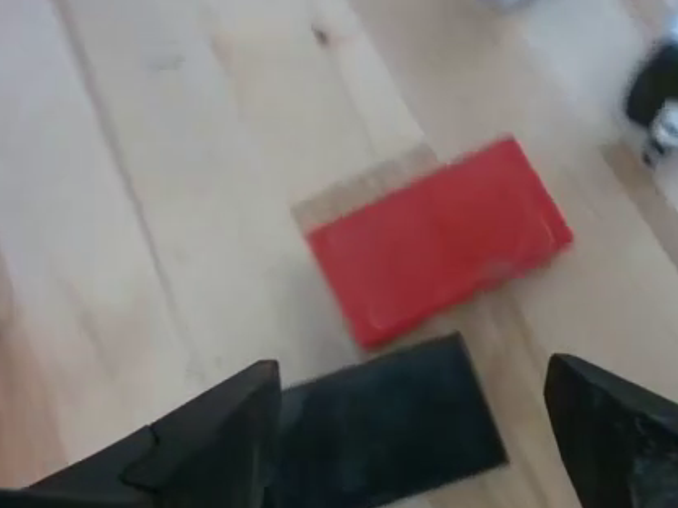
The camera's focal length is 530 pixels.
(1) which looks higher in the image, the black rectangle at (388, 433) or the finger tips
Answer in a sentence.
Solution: The finger tips are higher in the image.
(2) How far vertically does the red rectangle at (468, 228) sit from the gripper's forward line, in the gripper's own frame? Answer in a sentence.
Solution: The red rectangle at (468, 228) is 1 in up.
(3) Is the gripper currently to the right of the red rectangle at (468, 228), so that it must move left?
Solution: no
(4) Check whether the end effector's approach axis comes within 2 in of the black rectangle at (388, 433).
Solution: yes
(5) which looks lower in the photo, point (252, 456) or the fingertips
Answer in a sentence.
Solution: In the photo, point (252, 456) appears lower than the fingertips.
